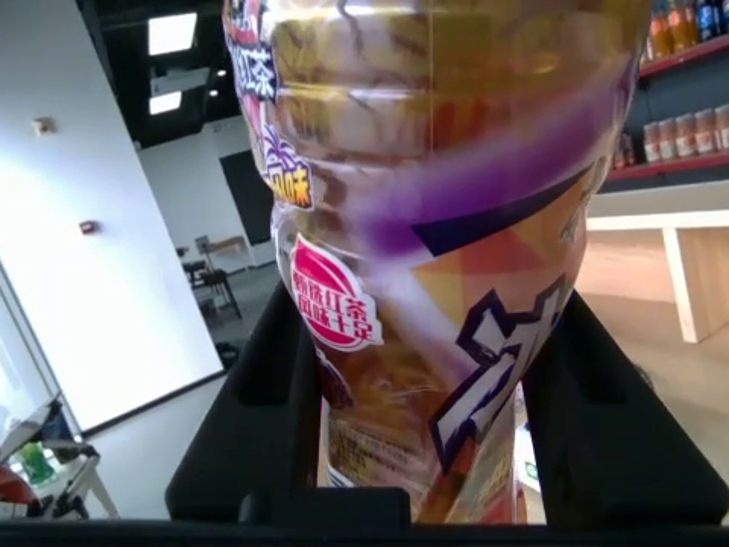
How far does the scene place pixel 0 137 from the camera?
3597 mm

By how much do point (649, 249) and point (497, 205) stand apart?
82.1 centimetres

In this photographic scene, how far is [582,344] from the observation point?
0.090 m

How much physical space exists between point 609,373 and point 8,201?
445.7 centimetres

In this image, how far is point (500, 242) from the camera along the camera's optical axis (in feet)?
0.220

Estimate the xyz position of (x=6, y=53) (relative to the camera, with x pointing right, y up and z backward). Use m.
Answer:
(-2.526, 1.554, -3.567)

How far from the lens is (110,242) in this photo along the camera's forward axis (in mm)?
3988

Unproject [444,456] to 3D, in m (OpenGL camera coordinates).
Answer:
(0.014, -0.033, -0.090)

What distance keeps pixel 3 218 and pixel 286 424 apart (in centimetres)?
442.8

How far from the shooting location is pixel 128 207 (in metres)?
4.018

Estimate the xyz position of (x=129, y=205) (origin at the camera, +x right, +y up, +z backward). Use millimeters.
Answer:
(-1873, 542, -4018)

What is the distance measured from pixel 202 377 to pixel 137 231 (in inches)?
52.69

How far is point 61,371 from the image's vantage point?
3834mm

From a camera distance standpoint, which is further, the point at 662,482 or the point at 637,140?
the point at 637,140

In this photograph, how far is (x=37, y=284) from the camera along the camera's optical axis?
12.350ft

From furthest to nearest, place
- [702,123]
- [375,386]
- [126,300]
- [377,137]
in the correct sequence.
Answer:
[126,300], [702,123], [375,386], [377,137]

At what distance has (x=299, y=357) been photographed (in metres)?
0.088

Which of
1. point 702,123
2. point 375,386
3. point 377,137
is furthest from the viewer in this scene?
point 702,123

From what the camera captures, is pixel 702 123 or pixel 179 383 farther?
pixel 179 383

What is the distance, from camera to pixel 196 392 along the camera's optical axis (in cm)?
421.2

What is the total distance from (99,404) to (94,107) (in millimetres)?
2311

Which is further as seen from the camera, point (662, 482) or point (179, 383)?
point (179, 383)

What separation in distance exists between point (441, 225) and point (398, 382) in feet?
0.096
